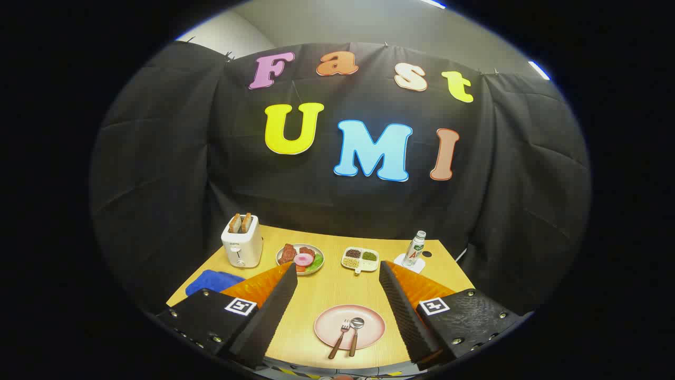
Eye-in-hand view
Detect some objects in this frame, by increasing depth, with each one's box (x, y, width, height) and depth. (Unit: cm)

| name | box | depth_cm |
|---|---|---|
| white toaster | [221, 215, 42, 53] | 49.8 |
| bread slice | [228, 213, 14, 20] | 54.0 |
| white bottle | [402, 231, 24, 37] | 63.4 |
| plate of food | [276, 243, 48, 33] | 63.7 |
| colorful letter | [394, 63, 34, 28] | 64.3 |
| white divided food tray | [341, 246, 39, 30] | 66.7 |
| plate of food | [341, 246, 38, 30] | 70.2 |
| colorful letter | [430, 128, 29, 52] | 74.2 |
| colorful letter | [334, 120, 79, 62] | 77.1 |
| colorful letter | [265, 103, 59, 52] | 77.2 |

